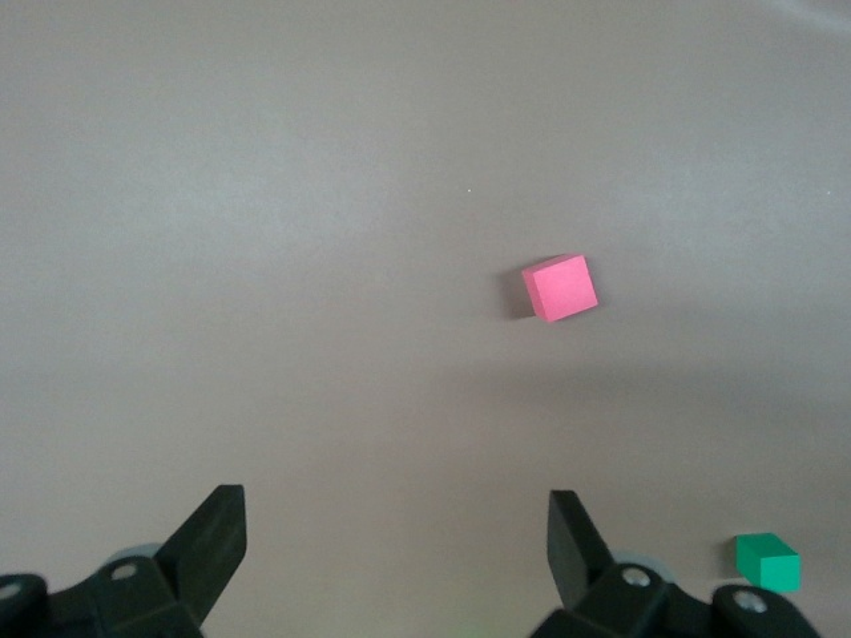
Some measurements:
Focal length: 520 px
Prompt: Side offset from my fingertips to the pink cube? Give it in m.
Response: right 0.15 m

Prompt: At what distance from the camera does the pink cube appear? Give it in m.
Response: 0.57 m

Prompt: The pink cube - up or down from the gripper axis in the wrist image?
Response: up

